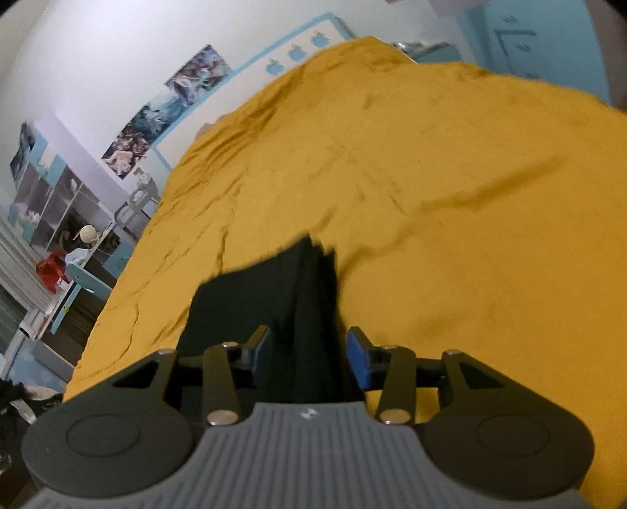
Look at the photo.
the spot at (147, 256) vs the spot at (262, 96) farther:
the spot at (262, 96)
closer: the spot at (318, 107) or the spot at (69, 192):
the spot at (318, 107)
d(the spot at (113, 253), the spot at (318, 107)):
1.88 m
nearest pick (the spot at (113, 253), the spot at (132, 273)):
the spot at (132, 273)
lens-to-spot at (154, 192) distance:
1.99 m
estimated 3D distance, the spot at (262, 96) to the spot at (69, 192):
1.85 m
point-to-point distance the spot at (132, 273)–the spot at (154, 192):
1.16 m
